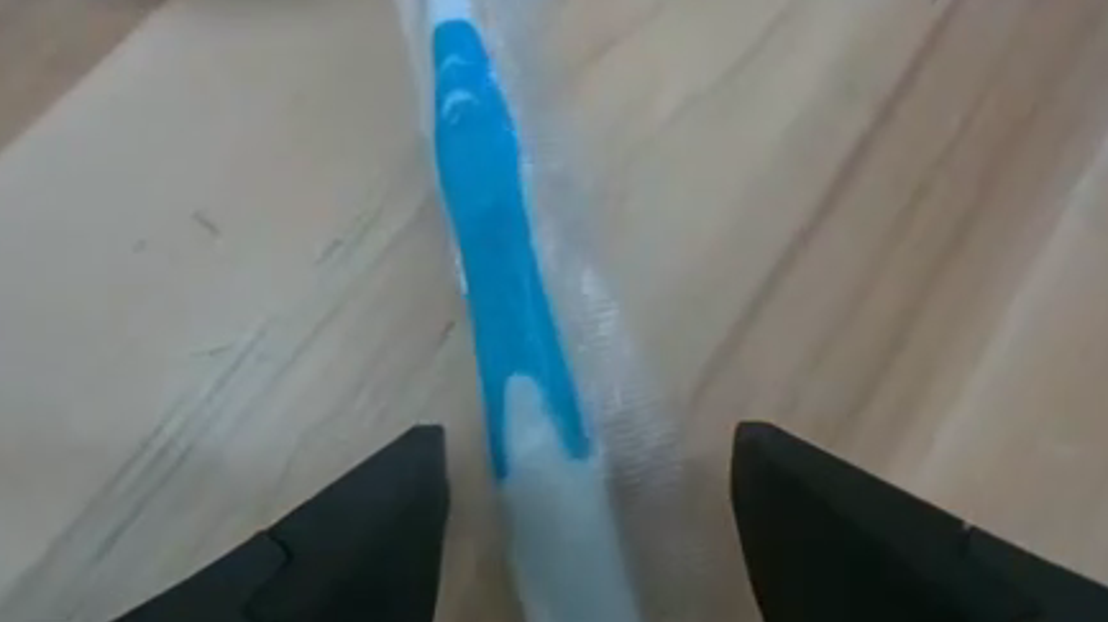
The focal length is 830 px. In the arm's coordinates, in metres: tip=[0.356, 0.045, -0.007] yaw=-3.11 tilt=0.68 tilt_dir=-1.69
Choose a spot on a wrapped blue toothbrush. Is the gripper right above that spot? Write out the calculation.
Wrapped blue toothbrush: at (497, 252)
Spot straight below the gripper: (599, 457)
Offset right in the picture ≈ -0.014 m
Offset up in the picture ≈ 0.025 m
Picture right, in the arm's axes = (cos(yaw), sin(yaw)) = (cos(-3.11), sin(-3.11)) = (-1.000, -0.032)
Picture up, in the arm's axes = (-sin(yaw), cos(yaw)) = (0.032, -1.000)
Move = offset right × picture right + offset up × picture up = -0.014 × (-1.000, -0.032) + 0.025 × (0.032, -1.000) = (0.015, -0.025) m
Target = tip + move = (0.356, 0.045) + (0.015, -0.025) = (0.371, 0.020) m
Distance to move = √(0.015² + (-0.025)²) = 0.029 m
Lined up (within 0.02 m)? 0.029 ≥ 0.02, so no
